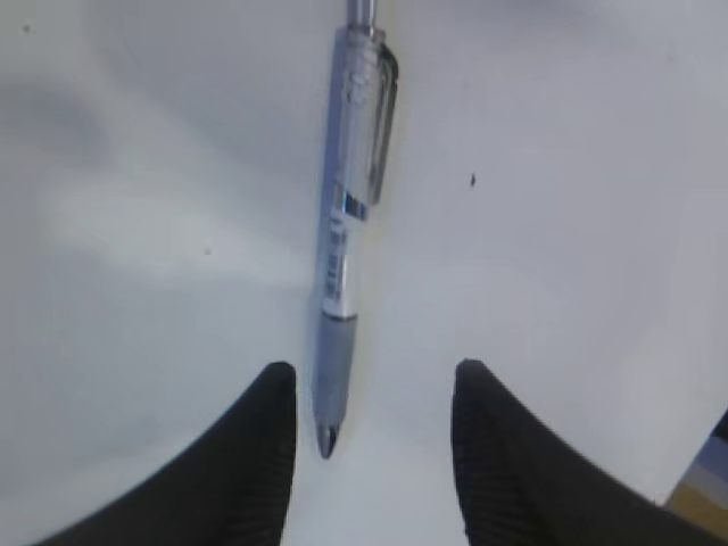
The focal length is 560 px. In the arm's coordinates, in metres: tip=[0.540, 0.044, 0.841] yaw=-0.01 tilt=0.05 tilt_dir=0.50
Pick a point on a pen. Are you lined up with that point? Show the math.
Pen: at (344, 239)
Going straight down, the gripper lands at: (365, 289)
Error right in the picture ~ -0.007 m
Error up in the picture ~ 0.018 m
Picture right, in the arm's axes = (cos(yaw), sin(yaw)) = (cos(-0.01), sin(-0.01)) = (1.000, -0.010)
Picture up, in the arm's axes = (-sin(yaw), cos(yaw)) = (0.010, 1.000)
Move = error right * picture right + error up * picture up = -0.007 * (1.000, -0.010) + 0.018 * (0.010, 1.000) = (-0.007, 0.018) m
Target = tip + move = (0.540, 0.044) + (-0.007, 0.018) = (0.533, 0.062) m
Length of the move = sqrt((-0.007)**2 + 0.018**2) = 0.019 m
Lined up (within 0.02 m)? 0.019 < 0.02, so yes
